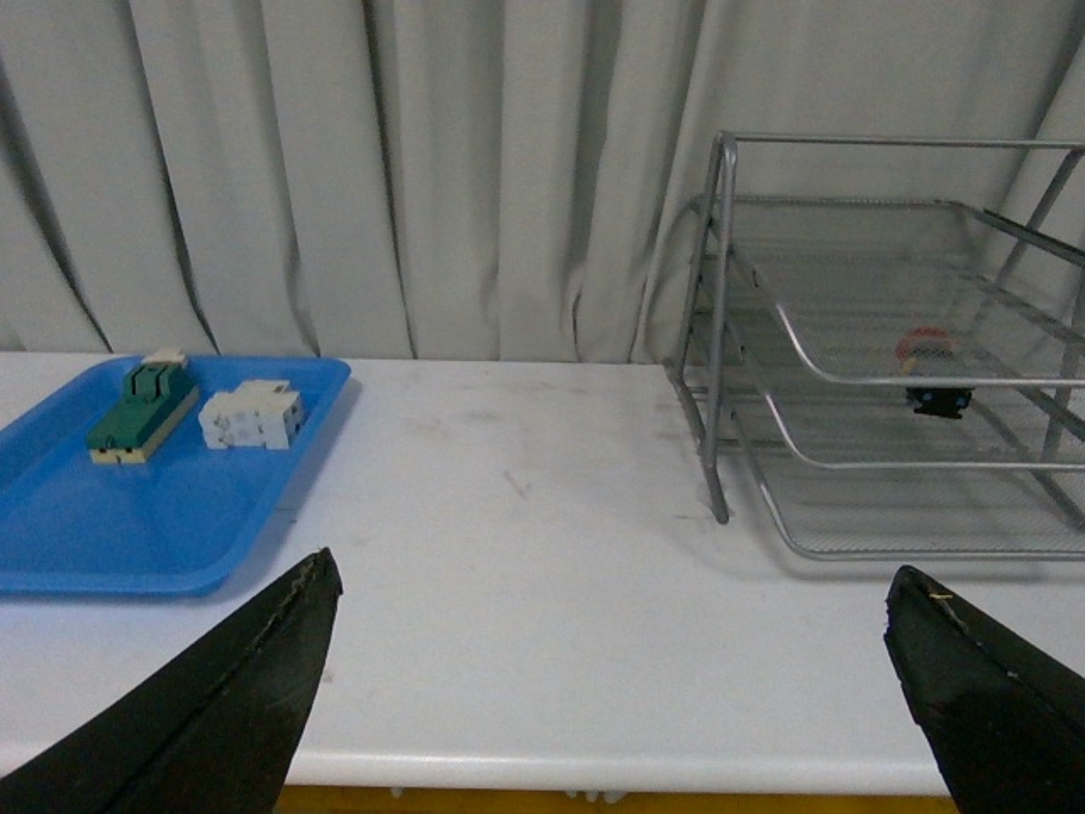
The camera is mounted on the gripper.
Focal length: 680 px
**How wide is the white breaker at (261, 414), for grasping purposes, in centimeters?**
8.5 centimetres

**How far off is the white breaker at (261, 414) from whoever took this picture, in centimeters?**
57.9 centimetres

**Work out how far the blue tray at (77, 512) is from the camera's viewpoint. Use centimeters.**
51.9 centimetres

